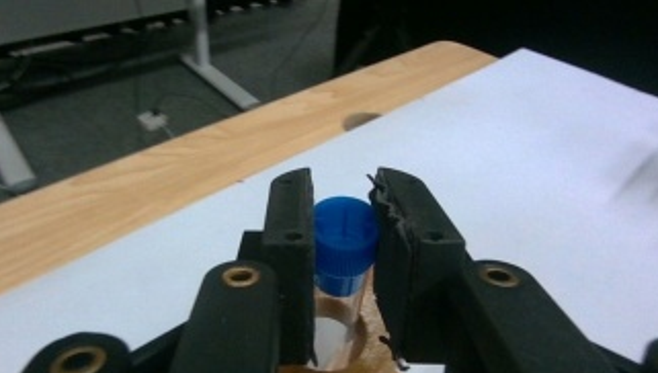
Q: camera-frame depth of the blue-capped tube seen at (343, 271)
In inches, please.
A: Approx. 3.6 in.
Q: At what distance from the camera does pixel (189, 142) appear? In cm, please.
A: Approx. 35.7 cm.
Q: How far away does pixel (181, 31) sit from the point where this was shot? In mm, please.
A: Approx. 2035 mm.
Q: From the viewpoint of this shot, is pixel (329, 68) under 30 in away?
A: Nope.
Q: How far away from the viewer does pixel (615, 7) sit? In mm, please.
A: Approx. 896 mm.
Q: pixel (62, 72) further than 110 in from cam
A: Nope.
